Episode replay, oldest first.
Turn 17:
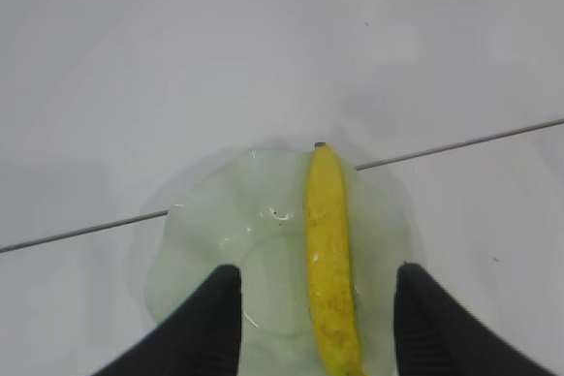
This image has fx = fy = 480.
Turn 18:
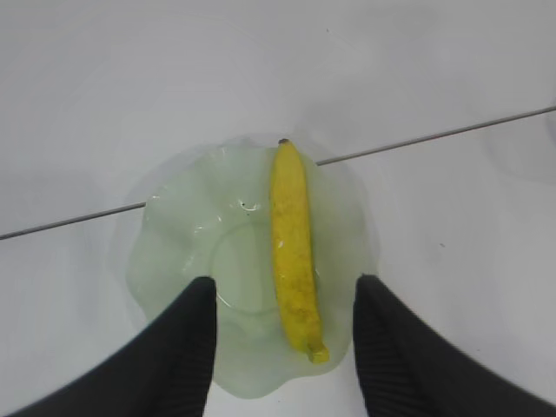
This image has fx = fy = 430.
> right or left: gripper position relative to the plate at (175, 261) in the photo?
Right.
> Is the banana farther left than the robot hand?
No.
